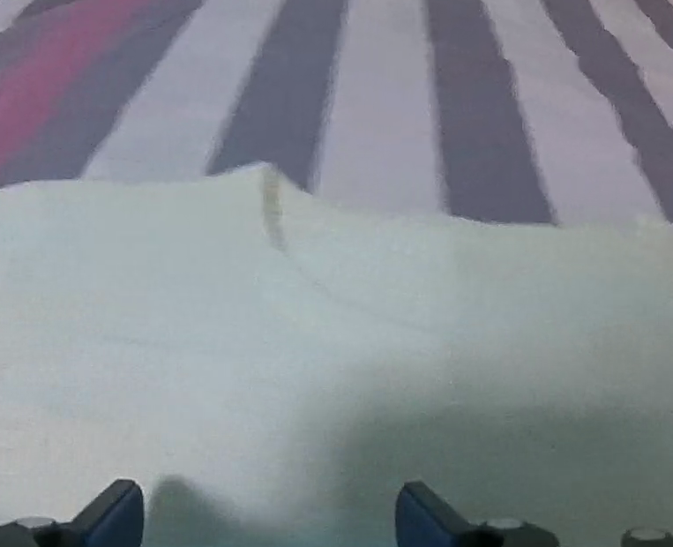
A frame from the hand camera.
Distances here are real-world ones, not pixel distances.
> How far apart, point to point, are the spot at pixel (x=467, y=238) and the spot at pixel (x=499, y=308)? Use a full sentence.
The Euclidean distance from the spot at pixel (x=467, y=238) to the spot at pixel (x=499, y=308) measures 36mm.
> From where this photo was taken, how far away is the spot at pixel (x=341, y=455)? Use a full sentence.
In camera coordinates, the spot at pixel (x=341, y=455) has a depth of 177mm.
> Tell me how far into the scene the spot at pixel (x=467, y=238) sits, measured from the camera. Use a full sentence.
The spot at pixel (x=467, y=238) lies at roughly 247mm from the camera.
> For this image, determine the depth of the spot at pixel (x=144, y=52). Use a full sentence.
The spot at pixel (x=144, y=52) has a depth from the camera of 375mm.
> Which is nearer in depth, the spot at pixel (x=115, y=93) or the spot at pixel (x=351, y=430)? Use a full sentence.
Of the spot at pixel (x=115, y=93) and the spot at pixel (x=351, y=430), the one in front from the camera's view is the spot at pixel (x=351, y=430).
> Estimate the distance between the camera and the spot at pixel (x=499, y=308). Use a full sentence.
The camera is separated from the spot at pixel (x=499, y=308) by 221mm.
